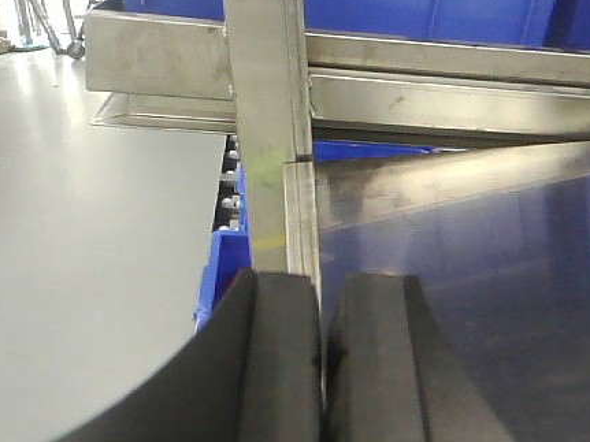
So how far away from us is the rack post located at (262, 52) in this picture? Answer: 54.9 cm
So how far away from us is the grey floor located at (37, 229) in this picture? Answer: 199.3 cm
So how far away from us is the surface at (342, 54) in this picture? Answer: 59.8 cm
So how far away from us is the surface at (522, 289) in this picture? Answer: 38.0 cm
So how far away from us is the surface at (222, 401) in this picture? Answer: 8.2 cm
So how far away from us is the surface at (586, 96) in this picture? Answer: 58.8 cm
